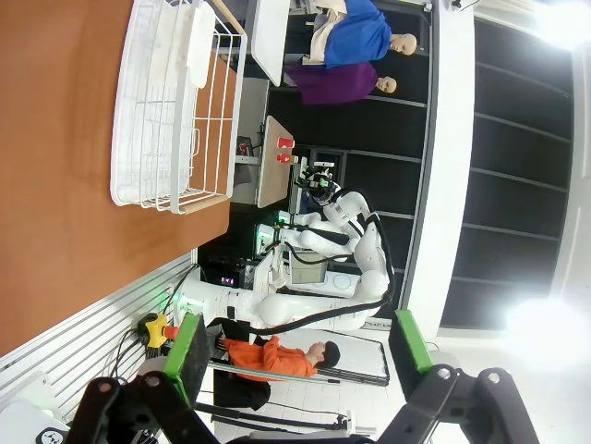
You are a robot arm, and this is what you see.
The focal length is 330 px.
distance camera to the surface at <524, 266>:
176.8 in
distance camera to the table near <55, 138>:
14.8 in
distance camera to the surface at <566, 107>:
156.5 in
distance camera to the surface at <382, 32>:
82.9 in
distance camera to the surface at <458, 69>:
167.2 in
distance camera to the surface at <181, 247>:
34.3 in
